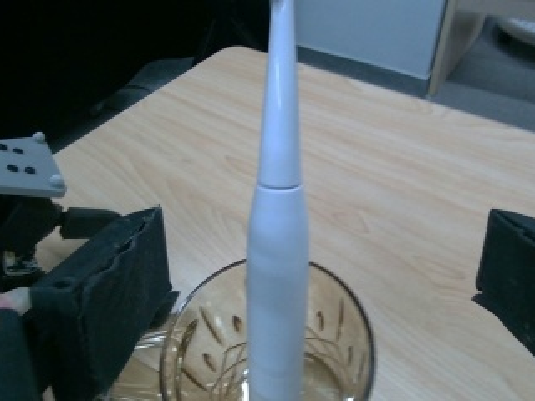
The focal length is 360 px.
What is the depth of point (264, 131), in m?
0.120
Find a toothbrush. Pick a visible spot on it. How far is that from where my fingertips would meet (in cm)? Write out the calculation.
Where the fingertips would meet: pixel (319, 221), depth ≈ 11.2 cm
Toothbrush: pixel (276, 246), depth ≈ 12.7 cm
Ahead = object depth − fingertip depth = 12.7 − 11.2 = 1.5 cm
Right of the fingertips ≈ -1.4 cm
Down from the fingertips ≈ 1.0 cm
Distance = √(ahead² + right² + down²) = √(1.5² + (-1.4)² + 1.0²) = 2.3 cm
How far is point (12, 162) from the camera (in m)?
0.170
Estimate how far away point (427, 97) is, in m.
1.354
